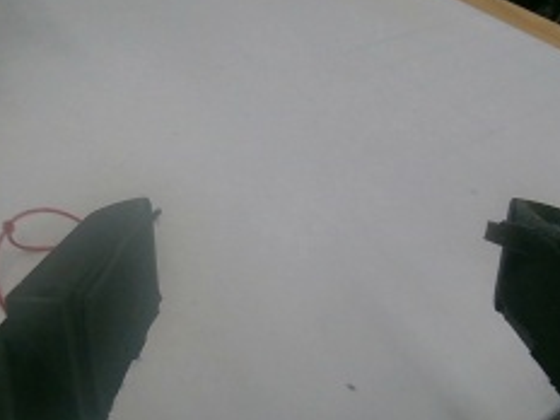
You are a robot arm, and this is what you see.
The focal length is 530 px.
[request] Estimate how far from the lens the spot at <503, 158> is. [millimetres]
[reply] 300 mm
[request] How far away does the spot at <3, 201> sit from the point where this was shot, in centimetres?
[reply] 24 cm
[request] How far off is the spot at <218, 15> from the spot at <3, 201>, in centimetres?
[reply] 23 cm
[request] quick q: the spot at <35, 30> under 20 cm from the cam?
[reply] no
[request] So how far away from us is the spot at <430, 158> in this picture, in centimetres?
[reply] 29 cm
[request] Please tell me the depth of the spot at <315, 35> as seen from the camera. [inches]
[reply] 15 in
